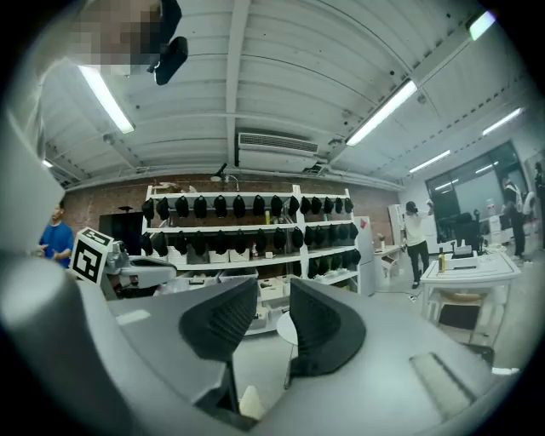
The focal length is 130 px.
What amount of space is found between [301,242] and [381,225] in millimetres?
3132

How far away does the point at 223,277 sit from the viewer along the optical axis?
1.239 metres

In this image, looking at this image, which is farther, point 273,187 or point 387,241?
point 387,241

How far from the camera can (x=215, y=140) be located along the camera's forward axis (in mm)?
1822

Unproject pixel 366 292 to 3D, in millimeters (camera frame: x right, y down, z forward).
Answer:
(1602, 1333, 1784)

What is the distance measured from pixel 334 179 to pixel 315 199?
1349mm

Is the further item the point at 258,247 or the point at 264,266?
the point at 264,266

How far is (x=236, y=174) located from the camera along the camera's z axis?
7.443ft

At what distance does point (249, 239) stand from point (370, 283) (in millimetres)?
2306

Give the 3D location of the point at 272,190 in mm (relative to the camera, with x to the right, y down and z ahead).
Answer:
(-48, -500, 2382)

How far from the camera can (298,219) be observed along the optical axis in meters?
1.670

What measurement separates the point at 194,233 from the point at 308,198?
1.540 m

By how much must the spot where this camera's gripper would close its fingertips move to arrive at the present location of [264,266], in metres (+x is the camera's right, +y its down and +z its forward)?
(-0.177, 0.767, 1.940)

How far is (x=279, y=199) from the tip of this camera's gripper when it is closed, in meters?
1.501

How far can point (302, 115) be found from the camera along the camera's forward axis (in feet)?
4.937

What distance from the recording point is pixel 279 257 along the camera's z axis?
1598 mm

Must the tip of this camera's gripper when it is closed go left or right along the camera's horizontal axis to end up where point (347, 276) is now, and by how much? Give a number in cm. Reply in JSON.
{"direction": "right", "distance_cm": 110.3}

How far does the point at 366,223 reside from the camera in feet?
6.765

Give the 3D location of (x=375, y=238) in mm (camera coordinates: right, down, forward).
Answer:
(2631, 560, 2872)

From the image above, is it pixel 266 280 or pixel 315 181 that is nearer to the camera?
pixel 266 280

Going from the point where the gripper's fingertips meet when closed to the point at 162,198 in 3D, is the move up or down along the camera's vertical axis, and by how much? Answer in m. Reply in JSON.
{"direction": "up", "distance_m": 0.271}

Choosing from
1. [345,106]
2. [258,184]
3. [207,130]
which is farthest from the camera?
[258,184]

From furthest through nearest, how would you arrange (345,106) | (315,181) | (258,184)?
(315,181), (258,184), (345,106)

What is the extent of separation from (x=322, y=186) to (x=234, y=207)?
2061 mm

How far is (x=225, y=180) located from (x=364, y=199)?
11.195 feet

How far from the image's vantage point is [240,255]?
1470 mm

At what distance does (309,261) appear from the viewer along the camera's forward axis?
1583mm
